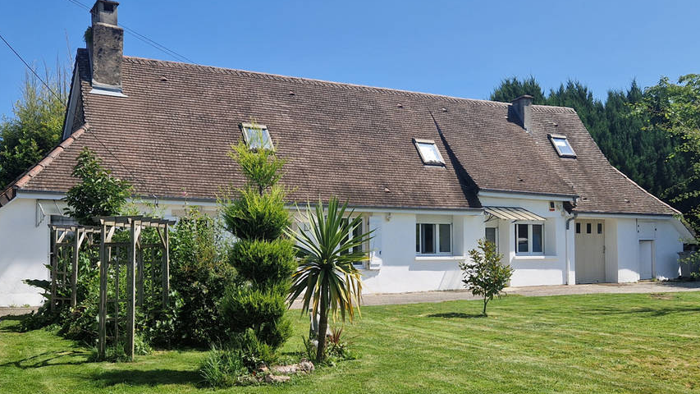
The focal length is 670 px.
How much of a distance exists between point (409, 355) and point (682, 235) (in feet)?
74.5

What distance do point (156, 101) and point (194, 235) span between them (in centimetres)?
1109

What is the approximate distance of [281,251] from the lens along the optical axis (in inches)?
333

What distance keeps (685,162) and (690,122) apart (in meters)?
11.1

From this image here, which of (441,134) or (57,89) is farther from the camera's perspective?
(57,89)

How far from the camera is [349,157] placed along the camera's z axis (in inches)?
893

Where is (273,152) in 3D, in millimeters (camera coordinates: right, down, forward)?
(-1192, -694, 10445)

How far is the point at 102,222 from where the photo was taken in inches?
383

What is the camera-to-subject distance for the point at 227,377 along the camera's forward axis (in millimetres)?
7798

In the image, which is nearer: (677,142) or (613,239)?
(613,239)

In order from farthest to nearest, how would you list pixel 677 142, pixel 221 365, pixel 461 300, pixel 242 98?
pixel 677 142 > pixel 242 98 > pixel 461 300 > pixel 221 365

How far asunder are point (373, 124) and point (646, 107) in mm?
20356

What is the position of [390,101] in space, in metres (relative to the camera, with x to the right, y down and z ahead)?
(1.58, -3.77, 26.78)

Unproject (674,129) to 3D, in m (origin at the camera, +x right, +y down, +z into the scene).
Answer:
(8.91, -1.85, 18.86)

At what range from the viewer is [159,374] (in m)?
8.35

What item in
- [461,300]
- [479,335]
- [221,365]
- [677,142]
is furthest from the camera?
[677,142]

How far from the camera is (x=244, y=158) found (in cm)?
953

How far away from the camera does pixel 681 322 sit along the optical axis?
13683 millimetres

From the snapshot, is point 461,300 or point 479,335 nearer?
point 479,335

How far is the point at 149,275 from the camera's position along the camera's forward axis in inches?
467

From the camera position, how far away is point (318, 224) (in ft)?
29.3

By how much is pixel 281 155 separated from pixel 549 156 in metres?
12.4

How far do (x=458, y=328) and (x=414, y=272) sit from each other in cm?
925
